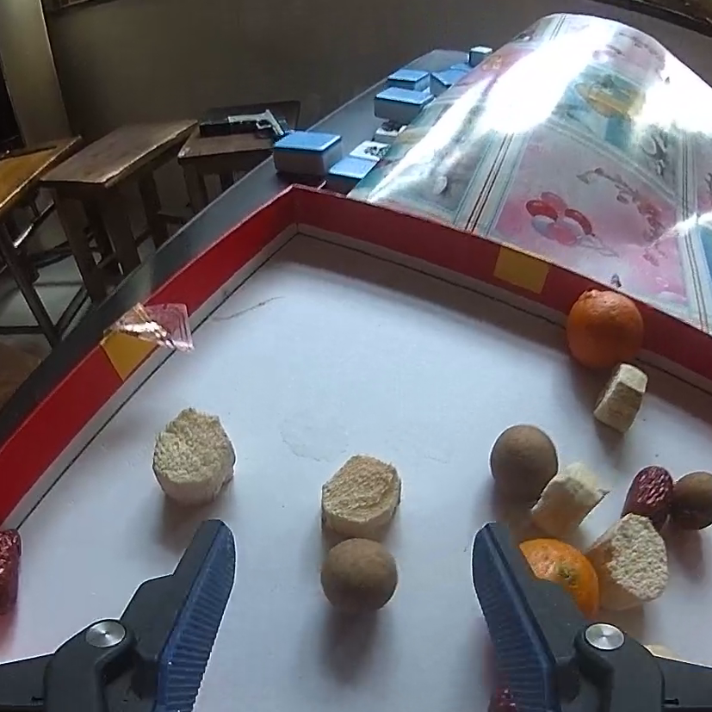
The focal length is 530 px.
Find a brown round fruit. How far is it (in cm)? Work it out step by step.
Position in the image: (359, 574)
Edge pixels: (320, 579), (397, 571)
Size in the image = sqrt((397 - 320)^2 + (579 - 571)^2) = 77 px
Actual size: about 2.1 cm
Depth = focal length * actual size / size in the image = 530 * 2.1 / 77 = 14.5 cm
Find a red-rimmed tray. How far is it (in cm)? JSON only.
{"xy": [40, 441], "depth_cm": 17.0}
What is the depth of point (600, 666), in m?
0.069
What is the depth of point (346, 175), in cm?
31.6
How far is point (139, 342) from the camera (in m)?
0.201
